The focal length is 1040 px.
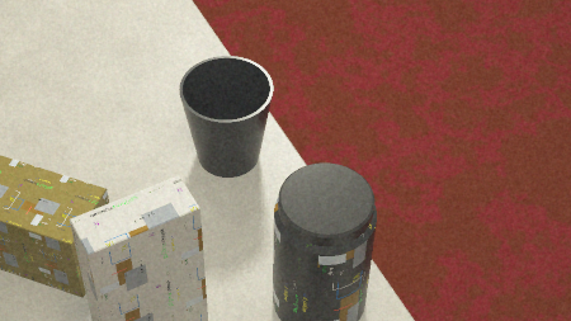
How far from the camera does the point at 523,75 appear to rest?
8.085 ft

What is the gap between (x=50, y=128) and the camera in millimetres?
1077

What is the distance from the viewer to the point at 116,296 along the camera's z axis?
2.672ft

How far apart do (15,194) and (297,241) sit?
265 millimetres

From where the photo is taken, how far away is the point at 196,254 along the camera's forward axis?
831 mm

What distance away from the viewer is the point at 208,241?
98.6cm

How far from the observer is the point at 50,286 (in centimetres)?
94.8

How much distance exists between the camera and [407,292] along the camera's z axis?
6.744 ft

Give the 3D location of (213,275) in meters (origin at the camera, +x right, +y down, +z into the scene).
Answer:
(-0.066, 0.107, 0.960)

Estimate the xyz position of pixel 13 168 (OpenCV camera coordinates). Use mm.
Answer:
(-245, 7, 934)

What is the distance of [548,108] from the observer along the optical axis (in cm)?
239.4

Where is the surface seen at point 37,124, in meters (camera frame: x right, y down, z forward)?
(-0.258, -0.037, 1.081)

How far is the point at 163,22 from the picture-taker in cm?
118.9
